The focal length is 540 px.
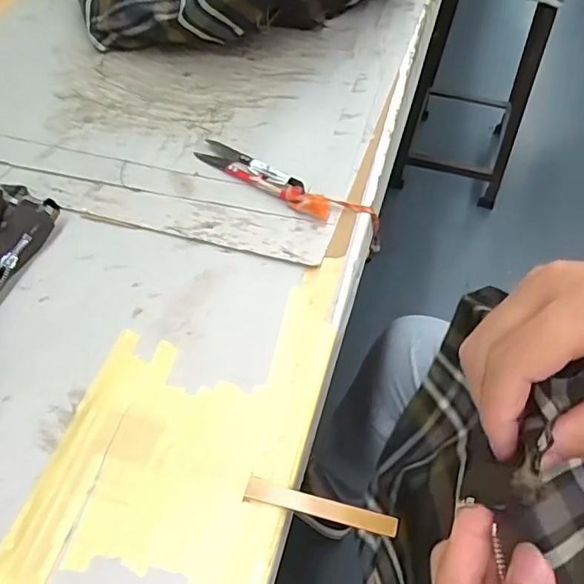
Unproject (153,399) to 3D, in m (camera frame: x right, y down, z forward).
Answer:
(-0.082, 0.064, 0.320)

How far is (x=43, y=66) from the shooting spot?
536 millimetres

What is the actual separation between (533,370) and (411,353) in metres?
0.41

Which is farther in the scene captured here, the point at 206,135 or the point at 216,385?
the point at 206,135

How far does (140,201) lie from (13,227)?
0.09 metres

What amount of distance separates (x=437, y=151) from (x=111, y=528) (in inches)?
60.92

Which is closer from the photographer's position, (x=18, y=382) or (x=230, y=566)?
(x=230, y=566)

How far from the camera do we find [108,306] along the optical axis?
0.36m

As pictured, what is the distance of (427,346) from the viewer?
0.62 m

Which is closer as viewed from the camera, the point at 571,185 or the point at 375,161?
the point at 375,161

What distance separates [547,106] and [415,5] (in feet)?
4.45

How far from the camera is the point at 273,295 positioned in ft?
1.19

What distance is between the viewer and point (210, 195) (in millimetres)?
419

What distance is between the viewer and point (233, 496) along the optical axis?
28.8cm

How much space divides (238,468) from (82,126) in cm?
33.8

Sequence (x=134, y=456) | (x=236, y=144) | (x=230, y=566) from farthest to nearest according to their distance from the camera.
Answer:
(x=236, y=144), (x=134, y=456), (x=230, y=566)

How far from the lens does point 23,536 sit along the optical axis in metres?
0.28

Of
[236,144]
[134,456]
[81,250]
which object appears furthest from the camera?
[236,144]

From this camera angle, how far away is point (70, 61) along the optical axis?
53.4 centimetres

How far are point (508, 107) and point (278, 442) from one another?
1.42 meters

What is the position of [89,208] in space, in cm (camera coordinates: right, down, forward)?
(-15.7, -6.5, 41.5)

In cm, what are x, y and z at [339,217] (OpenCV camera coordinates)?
(3.5, -5.5, 39.8)

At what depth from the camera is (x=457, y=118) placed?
152.2cm
